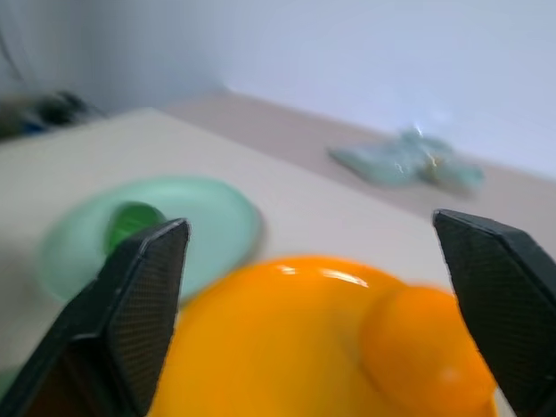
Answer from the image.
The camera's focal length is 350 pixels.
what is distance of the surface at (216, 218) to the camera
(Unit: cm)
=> 36.4 cm
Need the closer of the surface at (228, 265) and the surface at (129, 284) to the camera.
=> the surface at (129, 284)
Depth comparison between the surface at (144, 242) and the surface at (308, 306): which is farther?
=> the surface at (308, 306)
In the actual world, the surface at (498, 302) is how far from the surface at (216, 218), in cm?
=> 31.1 cm
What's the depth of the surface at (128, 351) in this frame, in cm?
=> 6.2 cm
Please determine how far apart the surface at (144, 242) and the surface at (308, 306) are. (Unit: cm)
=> 21.2 cm
